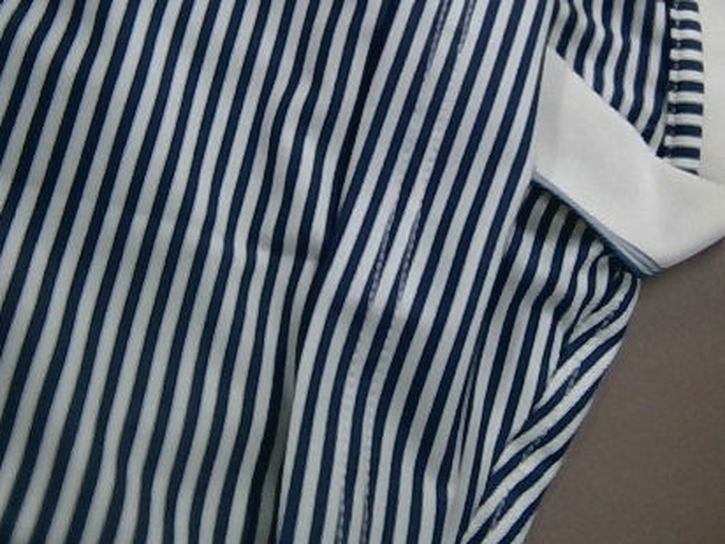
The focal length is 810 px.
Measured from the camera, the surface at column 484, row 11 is 21.6cm away.
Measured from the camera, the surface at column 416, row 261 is 20.4cm away.
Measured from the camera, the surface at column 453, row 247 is 20.5cm away.
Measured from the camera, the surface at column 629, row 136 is 23.3cm away.
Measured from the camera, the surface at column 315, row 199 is 20.5cm away.
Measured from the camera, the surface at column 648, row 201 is 23.0cm away.
